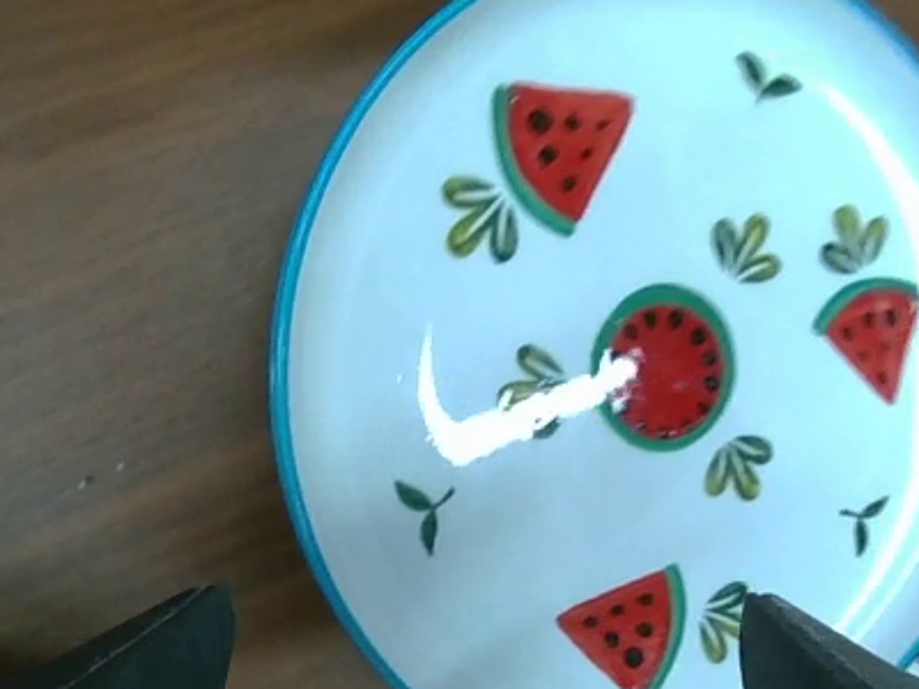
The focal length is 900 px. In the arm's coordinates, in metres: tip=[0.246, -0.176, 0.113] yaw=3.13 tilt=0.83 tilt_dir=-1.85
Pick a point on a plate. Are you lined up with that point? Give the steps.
Plate: pixel (651, 329)
Going straight down, the gripper lands at: (423, 560)
Gap right in the picture: about 0.059 m
Gap up in the picture: about 0.055 m
Picture right, in the arm's axes = (cos(yaw), sin(yaw)) = (cos(3.13), sin(3.13)) = (-1.000, 0.012)
Picture up, in the arm's axes = (-sin(yaw), cos(yaw)) = (-0.012, -1.000)
Move = gap right * picture right + gap up * picture up = 0.059 * (-1.000, 0.012) + 0.055 * (-0.012, -1.000) = (-0.060, -0.054) m
Goal = tip + move = (0.246, -0.176) + (-0.060, -0.054) = (0.186, -0.230) m
Length of the move = sqrt((-0.060)^2 + (-0.054)^2) = 0.081 m
Lined up (within 0.02 m)? 0.081 >= 0.02, so no
